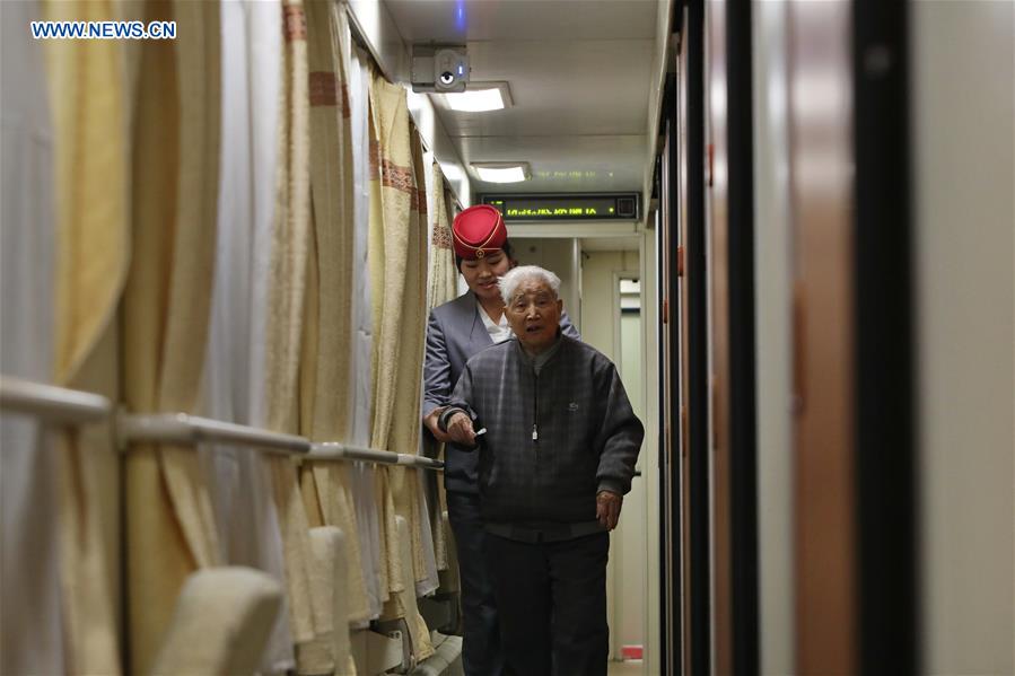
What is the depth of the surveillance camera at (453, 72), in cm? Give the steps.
Edges: (451, 46), (451, 92)
Physical size: about 18.1 cm
Size in the image = 92 - 46 = 46 px
Focal length: about 1200 px
Depth = focal length * physical size / size in the image = 1200 * 18.1 / 46 = 472.2 cm
